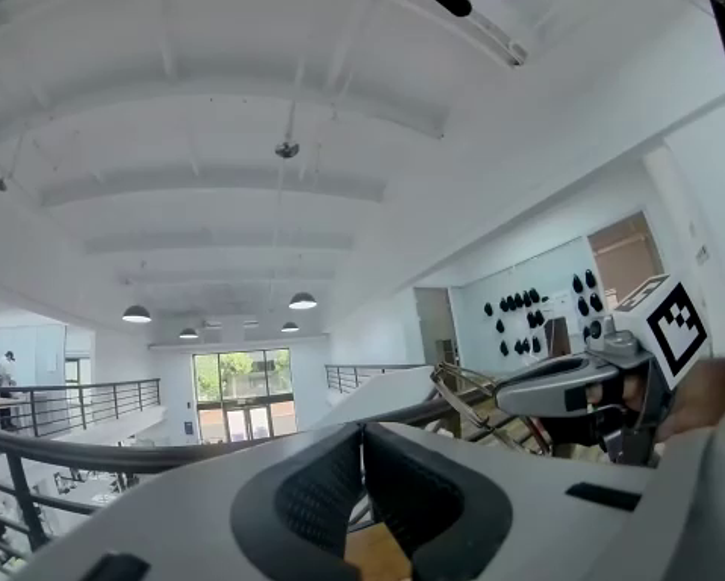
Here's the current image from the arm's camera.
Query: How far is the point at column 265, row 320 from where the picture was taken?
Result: Approximately 238.5 inches.
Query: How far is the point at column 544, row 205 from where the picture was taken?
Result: Approximately 64.5 inches.
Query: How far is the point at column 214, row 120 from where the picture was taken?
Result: Approximately 74.1 inches.
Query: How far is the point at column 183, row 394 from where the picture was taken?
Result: Approximately 204.7 inches.
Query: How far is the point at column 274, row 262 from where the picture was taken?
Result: Approximately 196.2 inches.
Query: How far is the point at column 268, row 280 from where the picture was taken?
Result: Approximately 210.4 inches.
